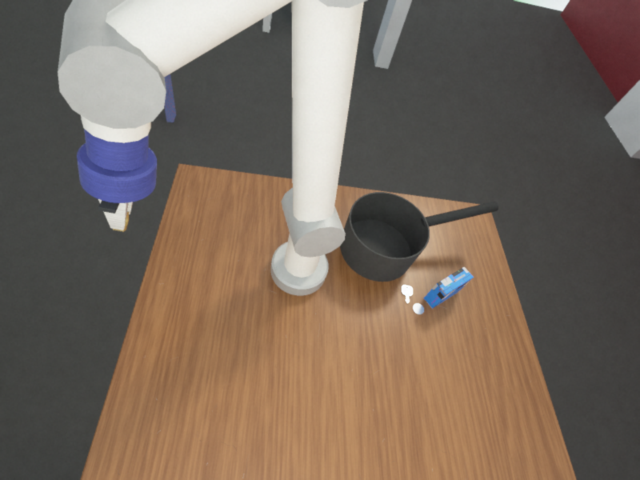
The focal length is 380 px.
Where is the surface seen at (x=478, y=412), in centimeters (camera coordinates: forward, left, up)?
(69.1, -28.6, -31.0)

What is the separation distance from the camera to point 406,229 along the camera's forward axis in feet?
2.858

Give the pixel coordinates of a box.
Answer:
(448, 287)

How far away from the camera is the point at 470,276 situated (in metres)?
0.776

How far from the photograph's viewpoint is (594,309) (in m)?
2.086

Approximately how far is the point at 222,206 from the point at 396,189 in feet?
5.415

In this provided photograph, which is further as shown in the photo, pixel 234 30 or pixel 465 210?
pixel 465 210

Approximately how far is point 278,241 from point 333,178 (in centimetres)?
32.6

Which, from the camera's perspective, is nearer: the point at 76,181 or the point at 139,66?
the point at 139,66

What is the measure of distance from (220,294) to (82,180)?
1.139 feet

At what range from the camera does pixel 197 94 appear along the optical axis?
249.3 centimetres

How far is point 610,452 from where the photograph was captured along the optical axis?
1.656 meters

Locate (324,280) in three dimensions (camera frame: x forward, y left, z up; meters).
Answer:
(0.770, -0.009, -0.081)

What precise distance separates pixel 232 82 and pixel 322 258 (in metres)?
2.243

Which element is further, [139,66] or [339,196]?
[339,196]

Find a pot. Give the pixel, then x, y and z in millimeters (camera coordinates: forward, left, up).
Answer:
[392, 234], at (886, -167, 14)

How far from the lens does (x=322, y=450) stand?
611 mm

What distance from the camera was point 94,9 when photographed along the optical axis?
342 millimetres

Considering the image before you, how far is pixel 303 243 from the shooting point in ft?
2.007
